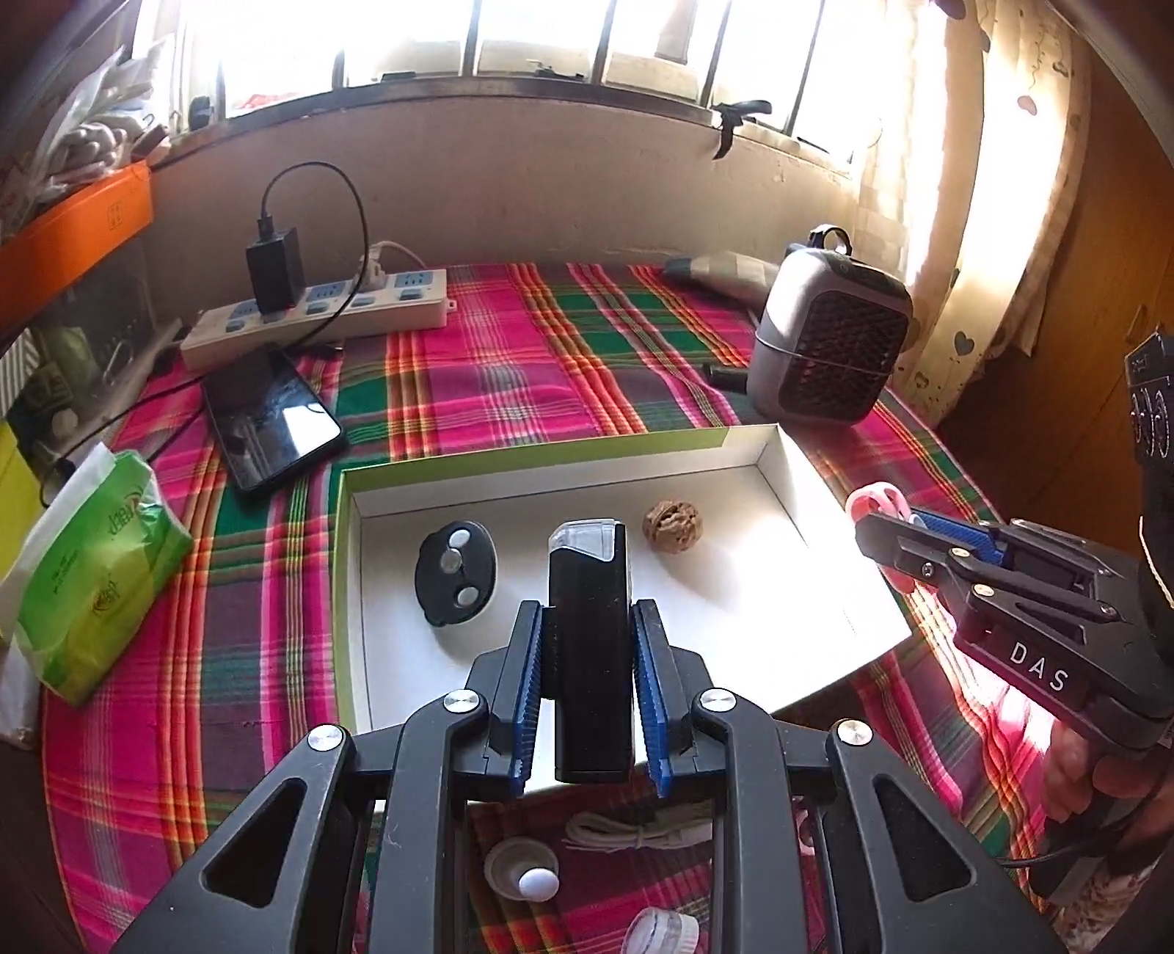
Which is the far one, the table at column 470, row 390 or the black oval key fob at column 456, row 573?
table
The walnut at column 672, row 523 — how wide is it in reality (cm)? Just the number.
2.9
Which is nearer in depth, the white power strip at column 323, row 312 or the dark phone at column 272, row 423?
dark phone
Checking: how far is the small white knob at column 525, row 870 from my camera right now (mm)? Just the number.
110
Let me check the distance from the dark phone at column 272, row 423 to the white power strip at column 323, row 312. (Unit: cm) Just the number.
12.0
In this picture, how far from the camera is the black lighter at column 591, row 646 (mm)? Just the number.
100
